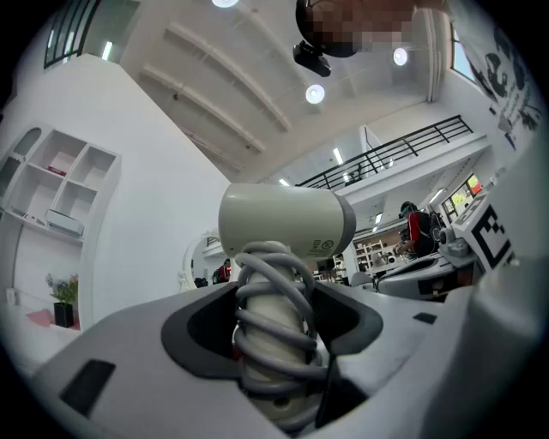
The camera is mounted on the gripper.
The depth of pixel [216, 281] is 1.13m.
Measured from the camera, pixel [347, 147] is 4.48m away.
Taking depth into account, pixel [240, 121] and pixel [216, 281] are 5.43m apart.
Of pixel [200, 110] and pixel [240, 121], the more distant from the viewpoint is pixel [240, 121].
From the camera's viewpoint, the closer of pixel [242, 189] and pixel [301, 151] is pixel [242, 189].
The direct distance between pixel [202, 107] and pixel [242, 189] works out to 5.64m.
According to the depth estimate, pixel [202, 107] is 3.34m from the camera.
